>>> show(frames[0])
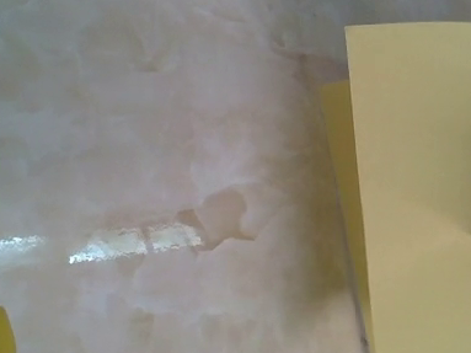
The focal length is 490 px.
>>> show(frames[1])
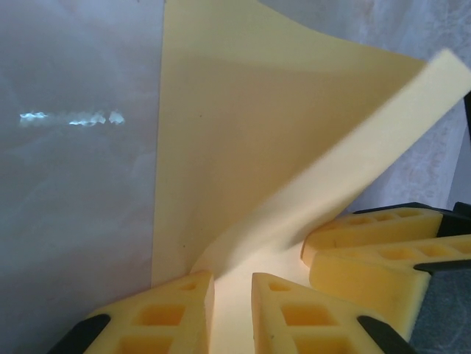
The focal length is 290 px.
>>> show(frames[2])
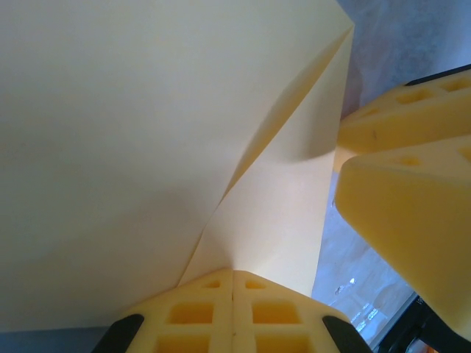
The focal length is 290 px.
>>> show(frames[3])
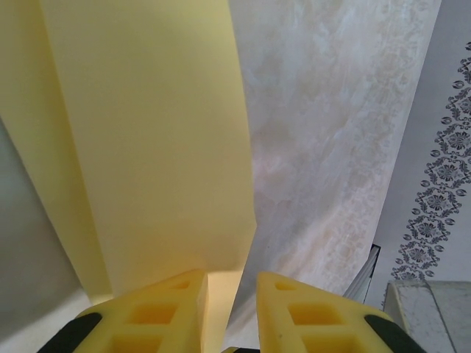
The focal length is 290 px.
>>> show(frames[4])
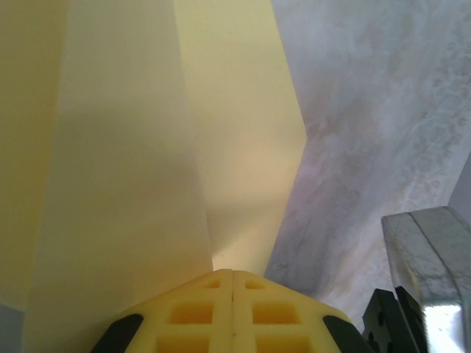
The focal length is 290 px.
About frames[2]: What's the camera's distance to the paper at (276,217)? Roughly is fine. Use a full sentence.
The paper at (276,217) sits 98 millimetres from the camera.
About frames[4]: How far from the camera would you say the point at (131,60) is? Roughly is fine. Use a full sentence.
Measured from the camera, the point at (131,60) is 61 millimetres away.
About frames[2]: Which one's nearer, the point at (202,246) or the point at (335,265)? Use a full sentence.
Comparing how far the point at (202,246) and the point at (335,265) are from the camera, the nearer is the point at (202,246).
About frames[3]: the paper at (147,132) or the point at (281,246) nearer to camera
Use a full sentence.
Of the paper at (147,132) and the point at (281,246), nearest the camera position is the paper at (147,132).
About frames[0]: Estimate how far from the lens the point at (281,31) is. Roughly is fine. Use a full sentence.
The point at (281,31) lies at roughly 273 millimetres from the camera.
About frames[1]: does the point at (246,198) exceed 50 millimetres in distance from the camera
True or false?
True.
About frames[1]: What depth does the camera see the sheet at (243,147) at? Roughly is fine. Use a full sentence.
Seen from the camera, the sheet at (243,147) lies at a depth of 91 millimetres.
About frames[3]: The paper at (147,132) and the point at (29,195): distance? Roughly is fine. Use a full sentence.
Measured point to point, the paper at (147,132) and the point at (29,195) are 35 millimetres apart.
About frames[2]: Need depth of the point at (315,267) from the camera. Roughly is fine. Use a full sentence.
Along the camera's viewing axis, the point at (315,267) is 133 millimetres out.
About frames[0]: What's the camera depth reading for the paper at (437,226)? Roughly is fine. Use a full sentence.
The z-distance from the camera to the paper at (437,226) is 196 millimetres.
